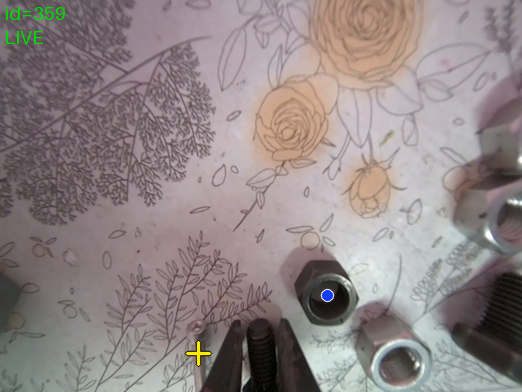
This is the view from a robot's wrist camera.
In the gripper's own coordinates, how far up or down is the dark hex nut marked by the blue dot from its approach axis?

Seen from the wrist camera, the dark hex nut marked by the blue dot sits off the gripper axis vertically, at 0.017 metres up.

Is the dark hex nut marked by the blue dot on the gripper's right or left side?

From the hand's current position, the dark hex nut marked by the blue dot is to the right.

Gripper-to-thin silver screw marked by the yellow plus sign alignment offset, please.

Centering the claw on the thin silver screw marked by the yellow plus sign means moving it 0.028 metres to the left and 0.010 metres down.

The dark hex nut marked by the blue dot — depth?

The camera is separated from the dark hex nut marked by the blue dot by 0.089 metres.

